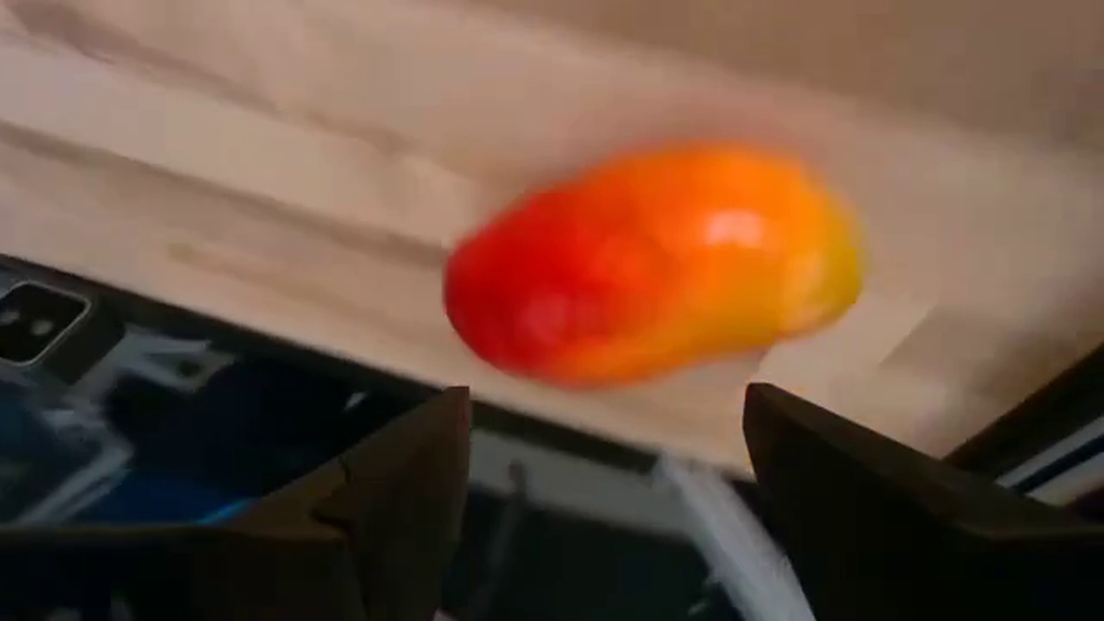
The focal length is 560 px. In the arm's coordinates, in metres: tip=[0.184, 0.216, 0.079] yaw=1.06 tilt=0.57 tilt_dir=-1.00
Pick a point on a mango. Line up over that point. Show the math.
Mango: at (677, 259)
Where the gripper would land: (656, 259)
Error right in the image ≈ 0.005 m
Error up in the image ≈ -0.001 m
Image right, in the arm's axes = (cos(yaw), sin(yaw)) = (cos(1.06), sin(1.06)) = (0.489, 0.872)
Image up, in the arm's axes = (-sin(yaw), cos(yaw)) = (-0.872, 0.489)
Move = error right × image right + error up × image up = 0.005 × (0.489, 0.872) + (-0.001) × (-0.872, 0.489) = (0.003, 0.004) m
Target = tip + move = (0.184, 0.216) + (0.003, 0.004) = (0.187, 0.220) m
Length of the move = √(0.003² + 0.004²) = 0.005 m
Already lined up (within 0.02 m)? 0.005 < 0.02, so yes
